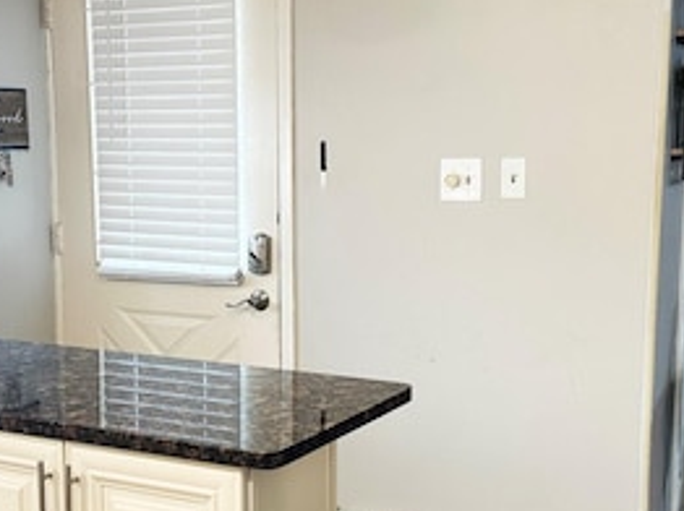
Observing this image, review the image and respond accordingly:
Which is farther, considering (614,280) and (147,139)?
(147,139)

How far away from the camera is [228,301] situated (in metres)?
3.97

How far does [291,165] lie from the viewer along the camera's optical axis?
12.5 feet

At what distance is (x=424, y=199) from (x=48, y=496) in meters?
1.82

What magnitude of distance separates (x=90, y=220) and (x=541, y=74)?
174 cm

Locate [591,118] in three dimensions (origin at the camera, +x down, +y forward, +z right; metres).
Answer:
(-0.39, 3.34, 0.70)

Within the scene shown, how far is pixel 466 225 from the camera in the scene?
3560 millimetres

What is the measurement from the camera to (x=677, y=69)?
10.9ft

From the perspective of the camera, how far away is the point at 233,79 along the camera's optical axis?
3873mm

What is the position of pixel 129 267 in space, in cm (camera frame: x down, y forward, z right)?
(4, 412, -78)

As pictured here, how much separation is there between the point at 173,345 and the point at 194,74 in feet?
3.16

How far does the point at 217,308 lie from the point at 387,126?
0.90 metres

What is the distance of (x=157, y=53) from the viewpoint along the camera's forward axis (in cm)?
398

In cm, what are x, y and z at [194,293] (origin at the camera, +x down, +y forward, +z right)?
(14, 403, -53)

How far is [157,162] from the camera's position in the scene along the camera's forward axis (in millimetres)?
4037

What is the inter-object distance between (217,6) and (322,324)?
1.13 m

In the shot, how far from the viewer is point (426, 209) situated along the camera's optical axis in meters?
3.61

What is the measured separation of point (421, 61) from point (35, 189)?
154 centimetres

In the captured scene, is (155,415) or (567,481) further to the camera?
(567,481)

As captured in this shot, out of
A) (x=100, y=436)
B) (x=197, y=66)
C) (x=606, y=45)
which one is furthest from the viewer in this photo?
(x=197, y=66)

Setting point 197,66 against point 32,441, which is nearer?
point 32,441

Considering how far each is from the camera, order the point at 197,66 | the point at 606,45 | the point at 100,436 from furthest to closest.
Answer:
the point at 197,66
the point at 606,45
the point at 100,436

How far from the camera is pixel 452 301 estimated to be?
3.60 m
